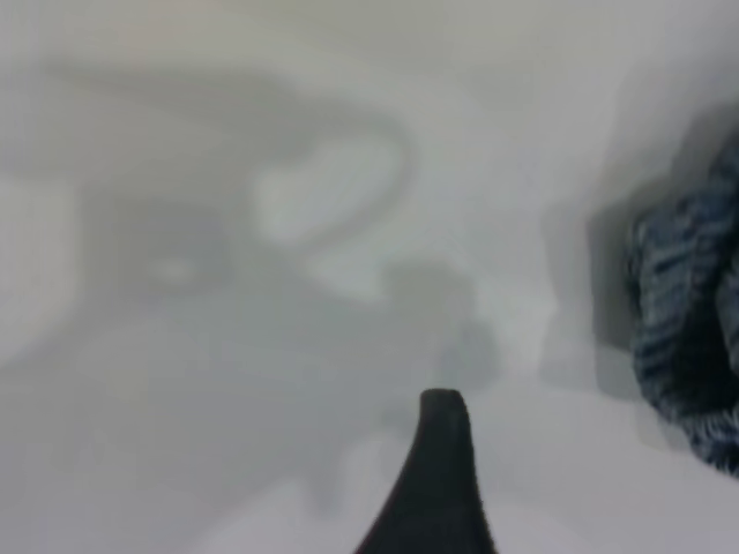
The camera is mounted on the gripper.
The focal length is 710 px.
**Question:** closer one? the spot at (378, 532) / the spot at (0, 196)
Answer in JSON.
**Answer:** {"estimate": "spot at (378, 532)"}

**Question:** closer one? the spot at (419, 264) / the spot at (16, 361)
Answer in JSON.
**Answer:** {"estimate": "spot at (16, 361)"}

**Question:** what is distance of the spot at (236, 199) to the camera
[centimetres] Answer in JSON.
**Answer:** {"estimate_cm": 20}

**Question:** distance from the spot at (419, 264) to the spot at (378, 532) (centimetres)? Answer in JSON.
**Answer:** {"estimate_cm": 15}

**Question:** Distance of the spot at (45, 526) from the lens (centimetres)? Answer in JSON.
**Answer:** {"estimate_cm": 20}

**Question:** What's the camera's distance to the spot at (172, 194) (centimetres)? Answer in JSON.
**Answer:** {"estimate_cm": 20}

